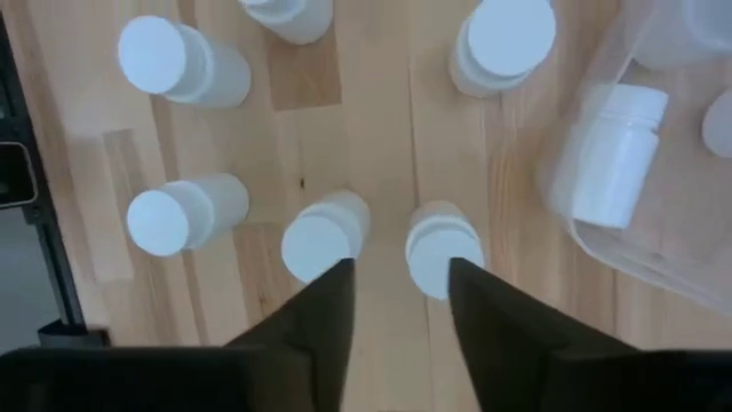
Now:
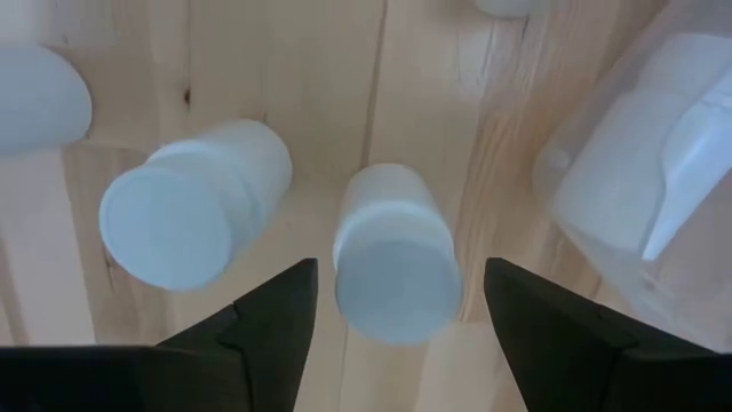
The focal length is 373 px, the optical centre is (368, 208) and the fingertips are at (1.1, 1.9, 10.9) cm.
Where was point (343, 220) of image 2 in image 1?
[408, 236]
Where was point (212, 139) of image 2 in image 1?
[326, 201]
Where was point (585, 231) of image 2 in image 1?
[576, 217]
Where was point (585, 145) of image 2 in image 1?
[559, 159]
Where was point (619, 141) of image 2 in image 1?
[574, 154]
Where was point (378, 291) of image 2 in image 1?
[434, 264]
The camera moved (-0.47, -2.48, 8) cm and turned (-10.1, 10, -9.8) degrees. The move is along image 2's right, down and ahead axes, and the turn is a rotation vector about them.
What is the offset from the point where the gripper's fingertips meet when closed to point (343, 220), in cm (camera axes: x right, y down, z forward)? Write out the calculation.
Match in image 1: (408, 236)
Lens distortion: small
Corrected for the turn = (408, 236) rotated by (10.1, -10, 9.8) degrees = (343, 171)
Parallax in y = 171 - 220 = -49 px
Pixels from centre = 171 - 208 = -37 px
Depth = (focal length × move down - pixels from centre × move ahead) / parallax = (373 × (-2.48) - (-37) × 8) / (-49) = (-925.04 - (-296)) / (-49) = -629.04 / (-49) = 12.8 cm
Right of the camera = (x - centre x) × depth / focal length = (343 - 368) × 12.8 / 373 = -0.9 cm
Down from the camera = (y - centre y) × depth / focal length = (220 - 208) × 12.8 / 373 = 0.4 cm
From the fingertips = (right, down, depth) - fingertips = (-0.9, 0.4, 12.8) - (1.1, 1.9, 10.9) = (-2.0, -1.5, 1.9) cm
If I closed now, would that point be between the fingertips? no
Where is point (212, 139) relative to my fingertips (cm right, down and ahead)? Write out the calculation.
Match in image 1: (326, 201)
Lens distortion: small
Corrected for the turn = (326, 201) rotated by (10.1, -10, 9.8) degrees = (264, 120)
Parallax in x = 264 - 212 = 52 px
Pixels from centre = 264 - 368 = -104 px
Depth = (focal length × move right - pixels from centre × move ahead) / parallax = (373 × (-0.47) - (-104) × 8) / 52 = (-175.31 - (-832)) / 52 = 656.69 / 52 = 12.6 cm
Right of the camera = (x - centre x) × depth / focal length = (212 - 368) × 12.6 / 373 = -5.3 cm
Down from the camera = (y - centre y) × depth / focal length = (139 - 208) × 12.6 / 373 = -2.3 cm
From the fingertips = (right, down, depth) - fingertips = (-5.3, -2.3, 12.6) - (1.1, 1.9, 10.9) = (-6.4, -4.2, 1.7) cm
If I closed now, would that point be between the fingertips? no
